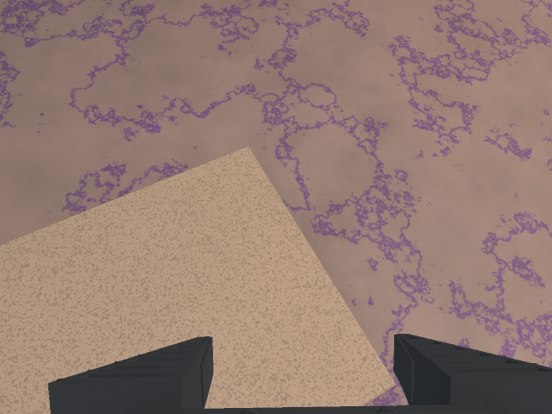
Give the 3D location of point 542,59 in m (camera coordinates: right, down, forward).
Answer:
(0.276, -0.152, 0.470)

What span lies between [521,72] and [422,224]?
0.717 ft

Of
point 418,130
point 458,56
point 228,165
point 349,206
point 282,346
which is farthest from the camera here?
point 458,56

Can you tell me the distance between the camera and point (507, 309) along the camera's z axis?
0.340 metres

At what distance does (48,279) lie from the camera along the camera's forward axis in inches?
10.56

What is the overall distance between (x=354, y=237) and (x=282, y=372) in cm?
13.1

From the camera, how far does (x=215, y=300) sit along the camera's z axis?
0.896 feet

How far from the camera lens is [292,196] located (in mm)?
364

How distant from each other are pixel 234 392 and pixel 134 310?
0.074 meters

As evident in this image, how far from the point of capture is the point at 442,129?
1.355ft

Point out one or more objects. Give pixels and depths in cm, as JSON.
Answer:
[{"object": "box", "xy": [182, 288], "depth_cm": 27.4}]

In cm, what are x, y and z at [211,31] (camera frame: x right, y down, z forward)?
(-6.2, -16.9, 43.7)

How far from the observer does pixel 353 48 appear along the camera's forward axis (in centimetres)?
44.7

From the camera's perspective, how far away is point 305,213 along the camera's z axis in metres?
0.359

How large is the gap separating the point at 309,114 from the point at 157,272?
204 mm

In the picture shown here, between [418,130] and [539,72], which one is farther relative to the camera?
[539,72]

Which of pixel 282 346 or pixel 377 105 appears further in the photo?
pixel 377 105

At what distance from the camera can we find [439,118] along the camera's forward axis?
419 millimetres
